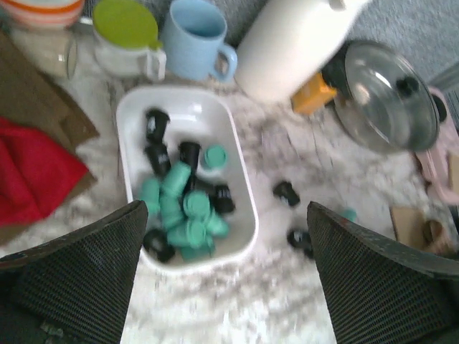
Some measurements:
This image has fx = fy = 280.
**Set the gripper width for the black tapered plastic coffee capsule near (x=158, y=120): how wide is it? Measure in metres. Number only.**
0.028

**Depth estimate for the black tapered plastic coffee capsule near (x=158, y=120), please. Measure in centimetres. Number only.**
39.7

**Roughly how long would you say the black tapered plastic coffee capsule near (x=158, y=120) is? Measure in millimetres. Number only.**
51

